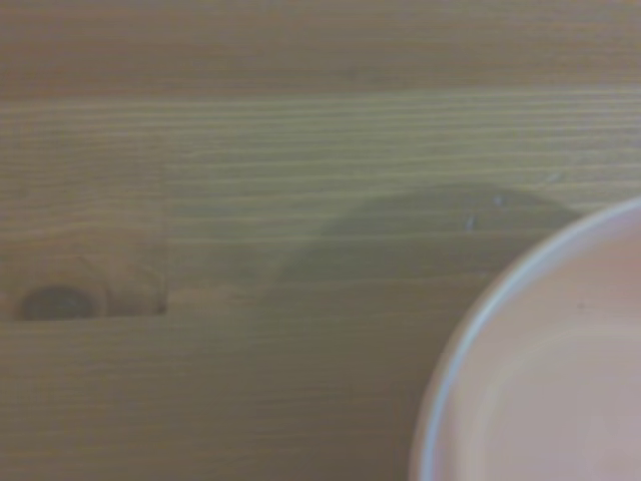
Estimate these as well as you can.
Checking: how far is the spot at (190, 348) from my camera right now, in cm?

approximately 16.4cm

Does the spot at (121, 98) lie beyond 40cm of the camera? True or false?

false

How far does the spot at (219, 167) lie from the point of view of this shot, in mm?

approximately 170mm

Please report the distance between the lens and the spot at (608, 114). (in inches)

approximately 7.1in

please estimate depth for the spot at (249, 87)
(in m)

approximately 0.174m

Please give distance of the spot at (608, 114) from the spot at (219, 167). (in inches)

approximately 4.4in

